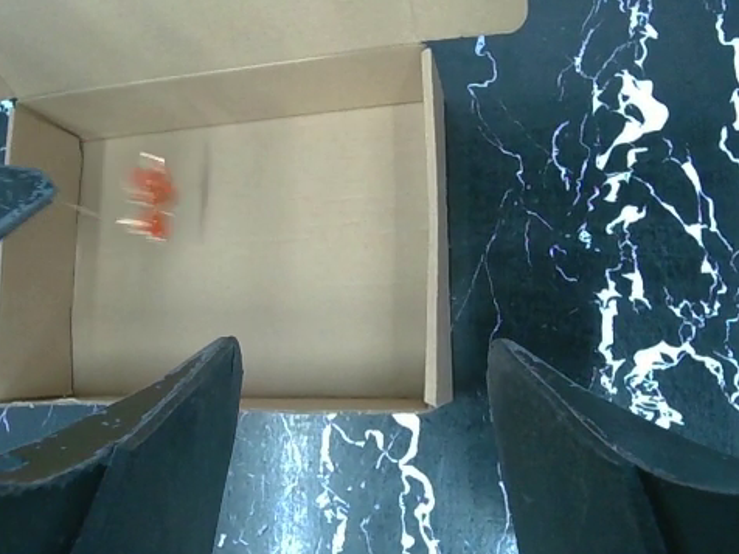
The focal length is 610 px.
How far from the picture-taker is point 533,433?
0.11 meters

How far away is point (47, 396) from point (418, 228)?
0.26 metres

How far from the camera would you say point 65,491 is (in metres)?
0.06

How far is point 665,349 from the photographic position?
0.32m

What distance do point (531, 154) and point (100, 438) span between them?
310mm

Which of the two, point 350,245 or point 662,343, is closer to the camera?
point 662,343

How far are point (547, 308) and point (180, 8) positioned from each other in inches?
9.85

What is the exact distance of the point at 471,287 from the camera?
0.35 metres

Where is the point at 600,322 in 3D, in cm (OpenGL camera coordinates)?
(12.5, -2.4, -33.0)

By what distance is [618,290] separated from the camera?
330mm

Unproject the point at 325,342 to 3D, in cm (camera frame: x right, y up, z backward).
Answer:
(-2.6, -3.9, -36.4)

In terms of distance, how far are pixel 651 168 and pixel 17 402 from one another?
1.252 feet

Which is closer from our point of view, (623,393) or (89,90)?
(623,393)

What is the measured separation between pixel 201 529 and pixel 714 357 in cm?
29.2

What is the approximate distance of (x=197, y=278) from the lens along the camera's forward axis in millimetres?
390

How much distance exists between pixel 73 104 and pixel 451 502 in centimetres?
32.8

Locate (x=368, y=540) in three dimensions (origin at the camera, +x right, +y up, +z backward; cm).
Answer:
(-0.1, -15.0, -34.6)

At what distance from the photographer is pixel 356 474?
35.2 centimetres

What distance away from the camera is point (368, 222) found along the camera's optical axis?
1.204ft

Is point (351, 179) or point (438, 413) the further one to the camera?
point (351, 179)

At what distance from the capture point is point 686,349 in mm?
318
